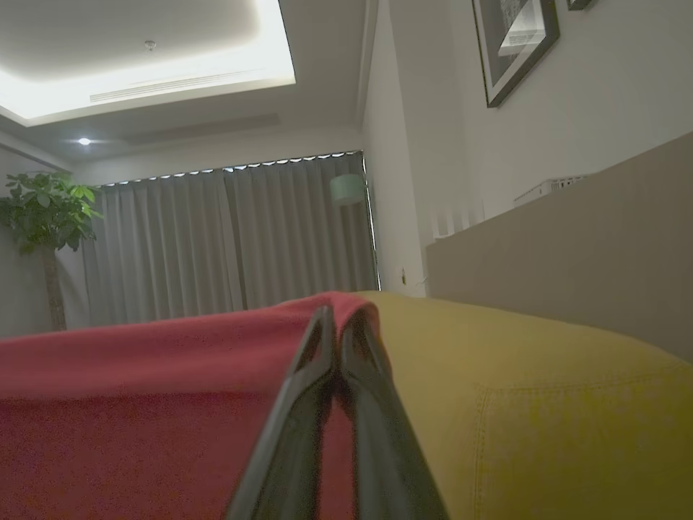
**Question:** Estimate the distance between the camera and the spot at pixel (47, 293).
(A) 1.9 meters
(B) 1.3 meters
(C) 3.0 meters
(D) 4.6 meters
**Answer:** (C) 3.0 meters

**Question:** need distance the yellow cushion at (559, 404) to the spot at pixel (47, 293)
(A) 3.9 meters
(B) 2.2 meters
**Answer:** (A) 3.9 meters

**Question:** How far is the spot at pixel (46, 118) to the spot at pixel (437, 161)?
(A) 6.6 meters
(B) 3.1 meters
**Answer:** (B) 3.1 meters

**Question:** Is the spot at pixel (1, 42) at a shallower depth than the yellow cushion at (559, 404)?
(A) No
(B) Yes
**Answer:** (A) No

